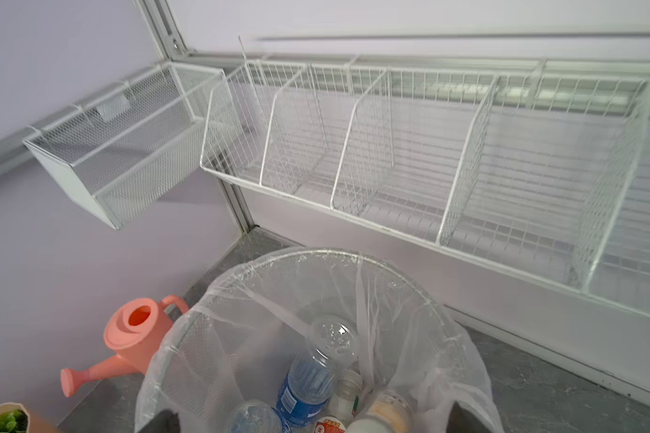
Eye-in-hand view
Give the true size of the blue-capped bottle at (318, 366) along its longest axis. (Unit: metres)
About 0.14 metres.

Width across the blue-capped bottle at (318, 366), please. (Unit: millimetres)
About 63 millimetres.

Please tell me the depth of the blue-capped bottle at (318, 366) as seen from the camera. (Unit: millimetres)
About 418 millimetres.

